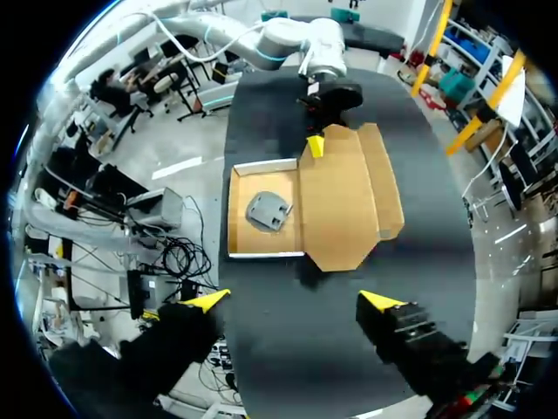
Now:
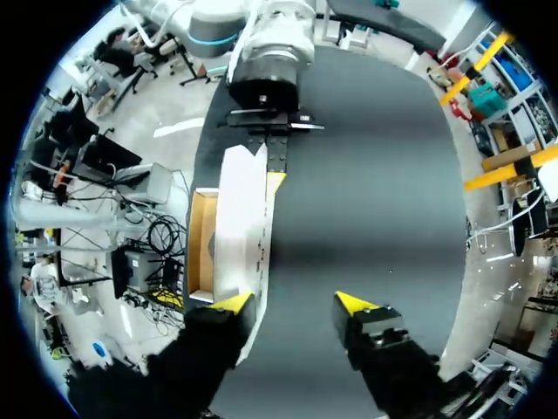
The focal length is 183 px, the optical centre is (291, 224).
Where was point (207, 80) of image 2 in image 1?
[203, 115]
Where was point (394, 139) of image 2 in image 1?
[375, 121]
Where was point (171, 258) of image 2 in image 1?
[188, 280]
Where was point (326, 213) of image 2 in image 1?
hidden
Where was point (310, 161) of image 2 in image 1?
hidden
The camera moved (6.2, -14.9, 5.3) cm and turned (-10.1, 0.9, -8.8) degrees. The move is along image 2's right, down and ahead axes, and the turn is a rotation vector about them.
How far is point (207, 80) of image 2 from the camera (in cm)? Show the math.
Same point in image 1: (203, 115)
Lens distortion: too large to triangulate
Estimated depth ≈ 119.6 cm
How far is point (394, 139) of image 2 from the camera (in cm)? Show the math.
Same point in image 1: (375, 121)
Lens distortion: too large to triangulate
Estimated depth ≈ 34.7 cm
